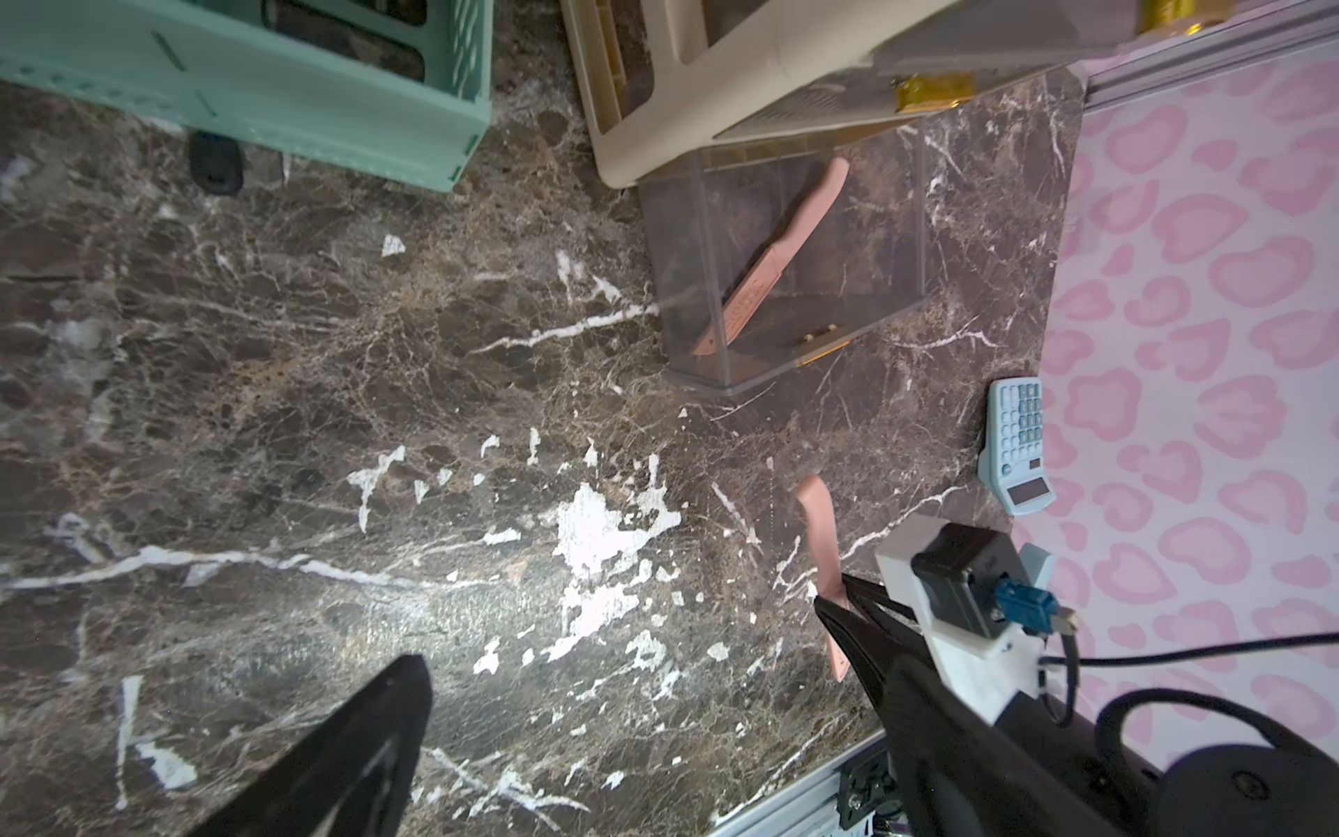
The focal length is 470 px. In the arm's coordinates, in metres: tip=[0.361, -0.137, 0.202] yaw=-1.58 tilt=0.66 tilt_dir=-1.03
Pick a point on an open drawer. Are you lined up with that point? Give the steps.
Open drawer: pixel (897, 217)
Spot straight below the gripper: (460, 474)
Gap right in the image ≈ 0.367 m
Gap up in the image ≈ 0.167 m
Image right, in the arm's axes = (cos(yaw), sin(yaw)) = (cos(-1.58), sin(-1.58)) = (-0.009, -1.000)
Image up, in the arm's axes = (-sin(yaw), cos(yaw)) = (1.000, -0.009)
Move = gap right * image right + gap up * image up = 0.367 * (-0.009, -1.000) + 0.167 * (1.000, -0.009) = (0.164, -0.369) m
Goal = tip + move = (0.361, -0.137) + (0.164, -0.369) = (0.525, -0.506) m
Length of the move = sqrt(0.164^2 + (-0.369)^2) = 0.404 m
Lined up (within 0.02 m)? 0.404 >= 0.02, so no
